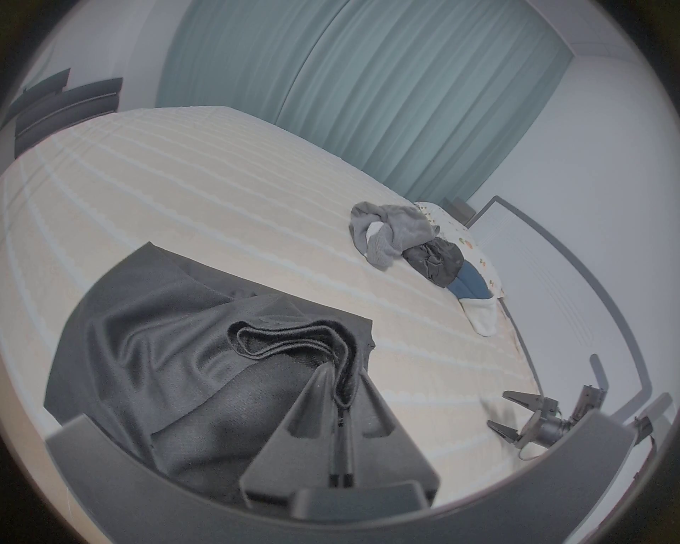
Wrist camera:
The actual distance between the point at (274,192) and the point at (332,170) is close to 46.6 cm.
In camera coordinates, the point at (406,284) has a depth of 39.7 cm.
The depth of the point at (419,291) is 40.7 cm.
The point at (243,199) has a depth from the camera of 31.0 cm.
The 3D distance between the point at (411,329) and the point at (406,284) comes to 12.1 cm.
